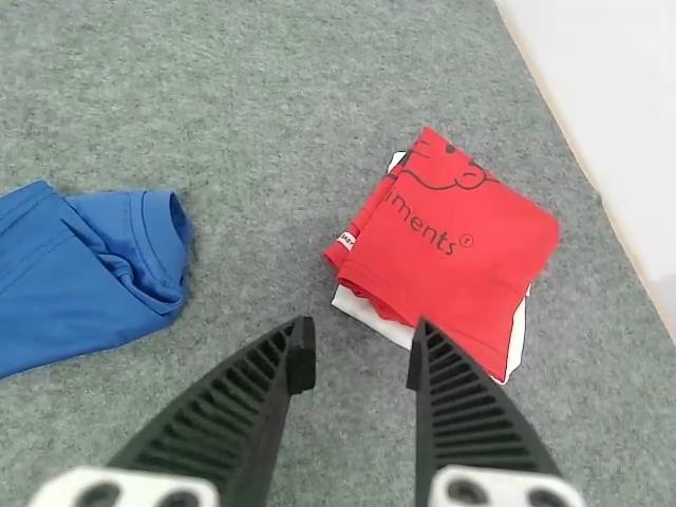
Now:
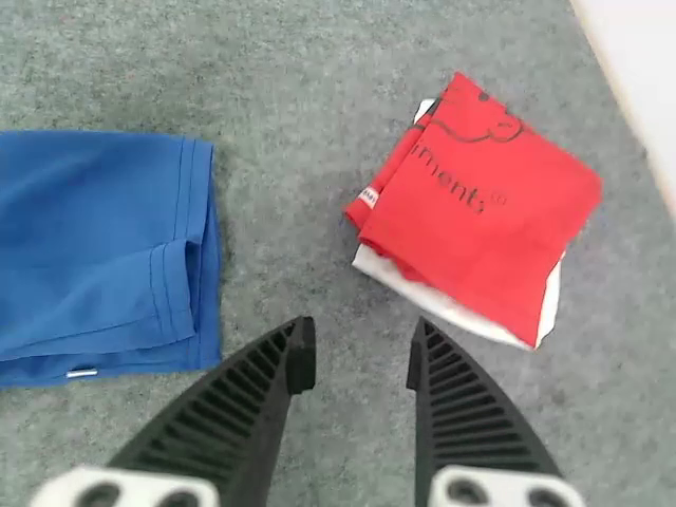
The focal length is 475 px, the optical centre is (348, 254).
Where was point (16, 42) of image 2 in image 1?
[18, 100]
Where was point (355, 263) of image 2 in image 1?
[334, 302]
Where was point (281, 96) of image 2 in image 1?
[265, 149]
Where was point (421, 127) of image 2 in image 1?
[394, 176]
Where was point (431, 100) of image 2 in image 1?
[403, 152]
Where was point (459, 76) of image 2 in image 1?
[428, 130]
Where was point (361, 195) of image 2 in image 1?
[340, 239]
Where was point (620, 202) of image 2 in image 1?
[579, 244]
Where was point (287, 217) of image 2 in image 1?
[270, 259]
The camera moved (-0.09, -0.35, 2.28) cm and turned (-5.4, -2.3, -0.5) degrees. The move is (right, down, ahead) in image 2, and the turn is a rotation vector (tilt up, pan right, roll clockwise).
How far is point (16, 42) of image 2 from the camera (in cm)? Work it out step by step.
Same point in image 1: (18, 100)
Lens distortion: small
Without the rotation = (18, 100) rotated by (5.4, 2.3, 0.5) degrees = (36, 51)
Shift in x = 36 − 16 = 20 px
Pixels from centre = 36 − 348 = -312 px
Depth = (focal length × move right − pixels from centre × move ahead) ÷ shift = (475 × (-0.09) − (-312) × 2.28) ÷ 20 = (-42.75 − (-711.36)) ÷ 20 = 668.61 ÷ 20 = 33.4 cm
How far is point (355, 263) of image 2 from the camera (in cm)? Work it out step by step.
Same point in image 1: (334, 302)
Lens distortion: small
Without the rotation = (334, 302) rotated by (5.4, 2.3, 0.5) degrees = (353, 257)
Shift in y = 257 − 263 = -6 px, too small to triangulate
Depth by eye ≈ 33.4 cm
